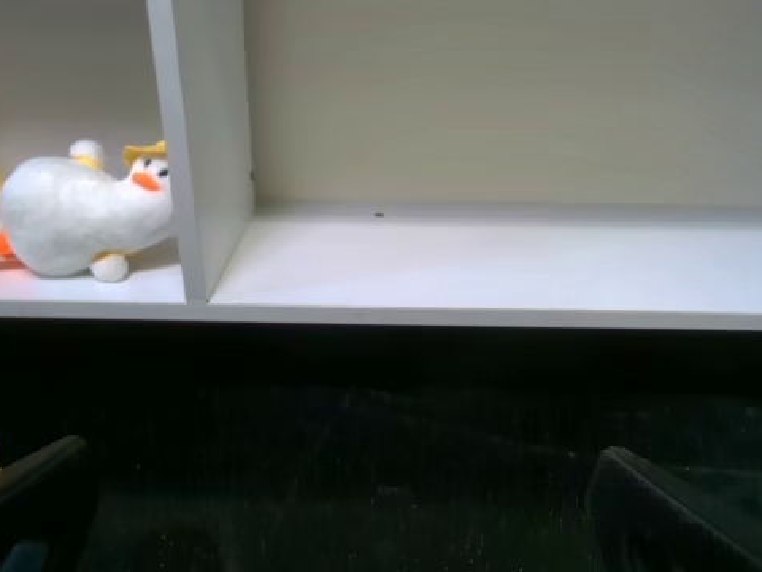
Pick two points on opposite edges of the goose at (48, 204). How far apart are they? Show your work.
Real size ~ 7.4 cm
Opposite edges: (47, 276), (49, 158)
Apparent size = sqrt((49 - 47)**2 + (276 - 158)**2) = 118 px
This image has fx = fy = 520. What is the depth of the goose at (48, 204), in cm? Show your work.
Depth = focal length * real size / apparent size = 520 * 7.4 / 118 = 32.6 cm
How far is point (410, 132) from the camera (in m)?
0.446
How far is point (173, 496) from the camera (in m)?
0.300
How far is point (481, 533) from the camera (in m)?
0.279
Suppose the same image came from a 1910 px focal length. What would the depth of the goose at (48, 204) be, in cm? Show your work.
Depth = focal length * real size / apparent size = 1910 * 7.4 / 118 = 119.8 cm
